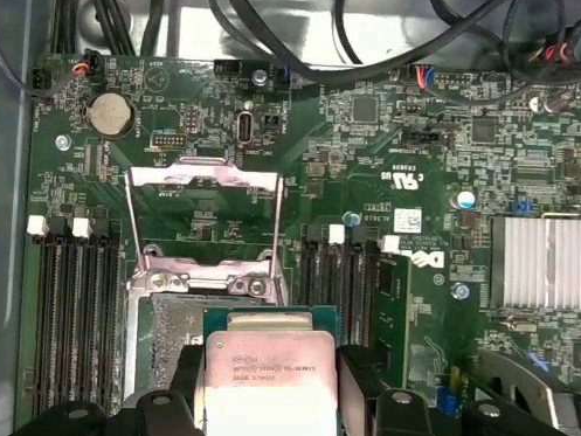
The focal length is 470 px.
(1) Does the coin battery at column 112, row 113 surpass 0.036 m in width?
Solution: no
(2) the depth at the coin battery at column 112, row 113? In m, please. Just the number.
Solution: 0.220
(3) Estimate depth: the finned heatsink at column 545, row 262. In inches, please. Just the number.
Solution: 8.3
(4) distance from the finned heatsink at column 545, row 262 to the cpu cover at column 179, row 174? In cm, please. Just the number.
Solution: 17.4
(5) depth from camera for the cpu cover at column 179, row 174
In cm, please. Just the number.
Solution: 22.2
